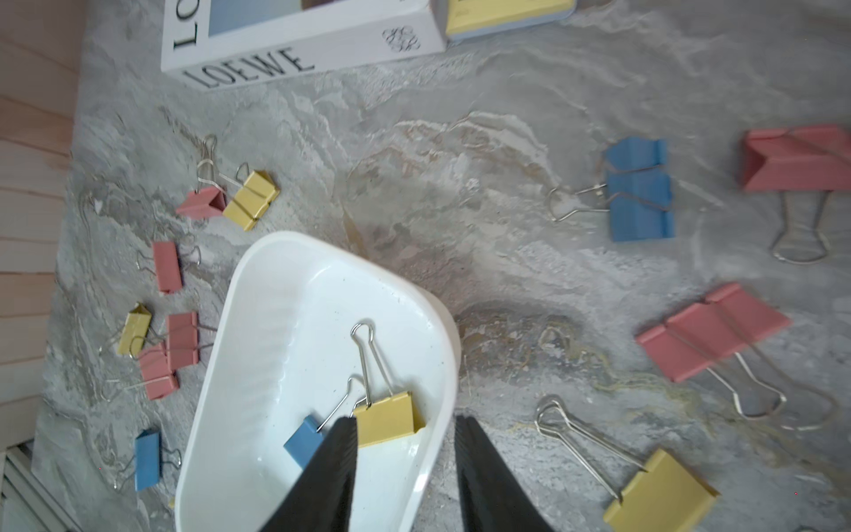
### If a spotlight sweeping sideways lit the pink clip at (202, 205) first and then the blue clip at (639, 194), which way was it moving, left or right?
Right.

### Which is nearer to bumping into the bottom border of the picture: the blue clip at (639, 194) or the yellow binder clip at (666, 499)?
The yellow binder clip.

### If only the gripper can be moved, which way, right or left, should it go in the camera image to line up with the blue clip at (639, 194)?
Right.

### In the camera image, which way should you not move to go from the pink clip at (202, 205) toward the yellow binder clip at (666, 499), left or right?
Left.

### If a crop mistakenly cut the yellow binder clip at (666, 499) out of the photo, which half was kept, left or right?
Left.

